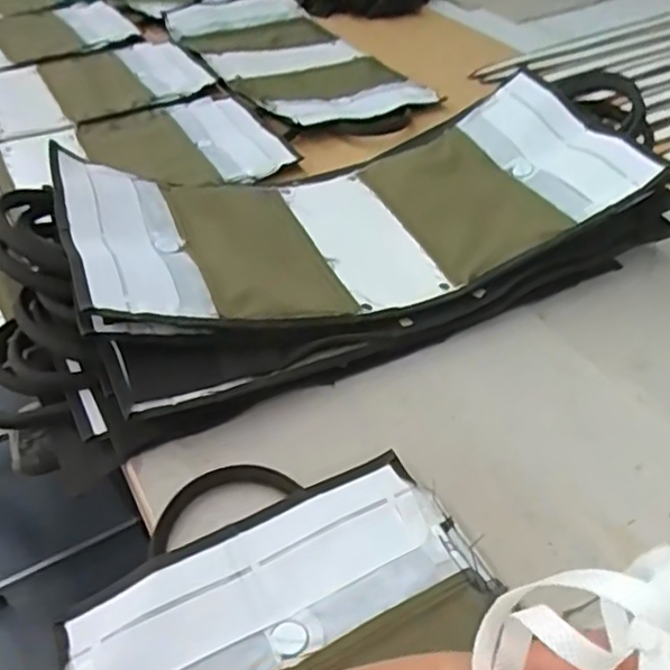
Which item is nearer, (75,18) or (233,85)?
(233,85)

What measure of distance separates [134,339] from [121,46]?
89.0cm

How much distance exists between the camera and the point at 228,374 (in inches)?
19.86

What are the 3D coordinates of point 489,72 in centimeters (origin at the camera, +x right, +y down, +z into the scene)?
(23.5, -39.8, 103.1)

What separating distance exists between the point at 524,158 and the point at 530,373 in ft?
0.83

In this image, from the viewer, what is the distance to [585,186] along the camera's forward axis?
62.0 centimetres

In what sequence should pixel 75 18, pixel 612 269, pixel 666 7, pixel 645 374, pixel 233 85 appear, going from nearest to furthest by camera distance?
pixel 645 374, pixel 612 269, pixel 233 85, pixel 666 7, pixel 75 18

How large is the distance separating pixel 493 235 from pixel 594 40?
2.353ft

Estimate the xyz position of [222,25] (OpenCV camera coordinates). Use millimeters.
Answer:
(-198, -549, 1219)

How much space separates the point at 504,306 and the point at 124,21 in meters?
1.03

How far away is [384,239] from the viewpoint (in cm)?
63.8

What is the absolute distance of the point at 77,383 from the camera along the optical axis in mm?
514

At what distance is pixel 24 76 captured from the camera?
1.08 m

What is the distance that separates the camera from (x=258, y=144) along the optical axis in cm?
85.2

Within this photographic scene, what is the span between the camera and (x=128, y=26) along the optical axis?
1.26 meters

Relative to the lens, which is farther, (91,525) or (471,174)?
(91,525)

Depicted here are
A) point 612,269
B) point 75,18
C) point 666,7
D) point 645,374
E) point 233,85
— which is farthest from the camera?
point 75,18

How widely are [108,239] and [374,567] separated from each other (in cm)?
31.7

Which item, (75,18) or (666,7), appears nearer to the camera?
(666,7)

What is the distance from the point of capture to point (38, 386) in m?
0.53

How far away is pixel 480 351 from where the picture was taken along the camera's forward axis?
22.55 inches

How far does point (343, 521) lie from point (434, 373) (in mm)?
168

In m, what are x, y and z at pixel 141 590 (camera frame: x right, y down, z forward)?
(-0.114, 0.152, 0.408)
